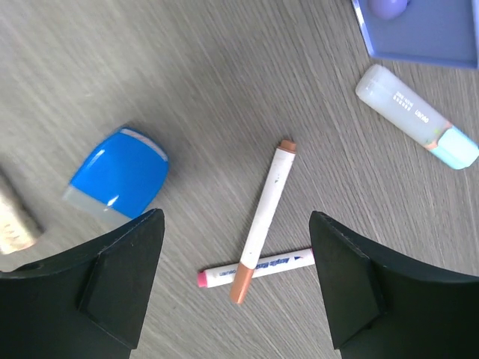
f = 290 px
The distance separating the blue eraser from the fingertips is 2.7 in.
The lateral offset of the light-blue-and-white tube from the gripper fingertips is 4.8 in right.
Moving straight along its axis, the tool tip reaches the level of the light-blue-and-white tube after 3.1 in.
